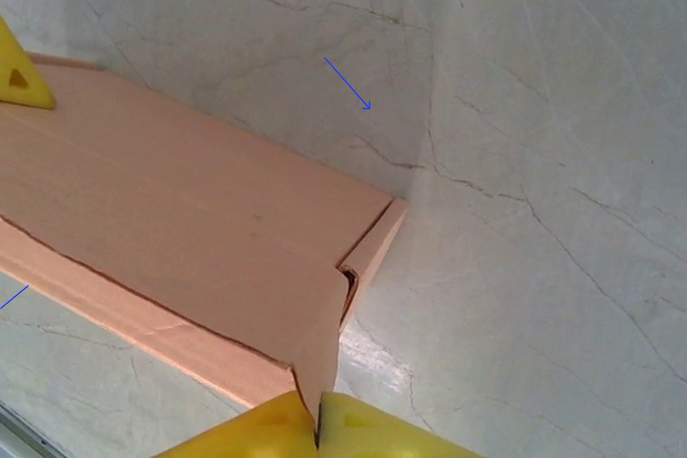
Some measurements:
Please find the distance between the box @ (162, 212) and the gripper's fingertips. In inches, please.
2.2 inches
